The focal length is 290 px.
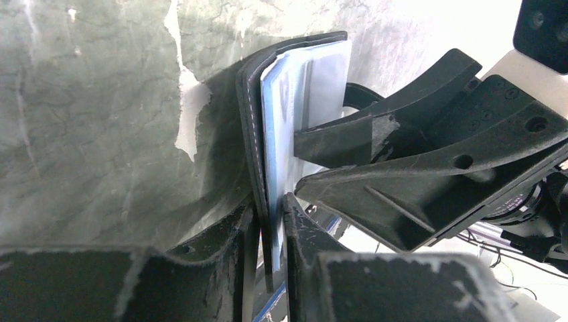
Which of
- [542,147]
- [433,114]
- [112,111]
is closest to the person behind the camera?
[112,111]

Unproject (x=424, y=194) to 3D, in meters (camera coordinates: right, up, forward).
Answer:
(0.078, -0.017, 0.158)

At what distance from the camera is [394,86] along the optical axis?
413 millimetres

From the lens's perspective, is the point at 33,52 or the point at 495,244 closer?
the point at 33,52

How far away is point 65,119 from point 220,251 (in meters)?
0.058

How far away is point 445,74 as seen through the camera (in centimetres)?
17.0

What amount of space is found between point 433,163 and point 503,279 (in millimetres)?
858

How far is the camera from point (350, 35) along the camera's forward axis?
0.228 meters

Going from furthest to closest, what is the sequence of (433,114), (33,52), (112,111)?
(433,114) > (112,111) > (33,52)

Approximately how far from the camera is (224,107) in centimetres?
13.4

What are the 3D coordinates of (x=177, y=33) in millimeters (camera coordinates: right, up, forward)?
(-37, 46, 101)

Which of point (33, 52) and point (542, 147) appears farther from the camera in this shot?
point (542, 147)

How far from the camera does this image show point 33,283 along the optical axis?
32 mm

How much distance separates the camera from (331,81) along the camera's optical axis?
0.619 feet

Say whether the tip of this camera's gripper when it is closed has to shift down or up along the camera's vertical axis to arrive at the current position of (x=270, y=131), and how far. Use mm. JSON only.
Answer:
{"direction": "up", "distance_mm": 31}

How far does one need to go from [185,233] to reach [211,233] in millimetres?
55

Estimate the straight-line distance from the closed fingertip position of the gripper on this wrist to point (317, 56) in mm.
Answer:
85

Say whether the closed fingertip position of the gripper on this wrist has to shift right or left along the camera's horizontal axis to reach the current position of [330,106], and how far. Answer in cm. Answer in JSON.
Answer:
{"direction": "right", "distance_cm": 3.9}

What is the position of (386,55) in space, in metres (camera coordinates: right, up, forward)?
(0.117, 0.122, 0.327)

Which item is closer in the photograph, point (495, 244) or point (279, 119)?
point (279, 119)

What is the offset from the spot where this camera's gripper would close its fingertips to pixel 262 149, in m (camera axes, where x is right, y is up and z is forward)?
(-0.003, 0.023, -0.023)

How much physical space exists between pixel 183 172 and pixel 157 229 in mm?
26

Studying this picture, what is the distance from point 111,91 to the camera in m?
0.089

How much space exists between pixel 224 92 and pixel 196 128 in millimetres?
21

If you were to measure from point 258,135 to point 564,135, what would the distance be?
12.8cm

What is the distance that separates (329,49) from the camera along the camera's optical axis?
0.175 metres

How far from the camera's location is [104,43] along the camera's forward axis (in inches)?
3.26
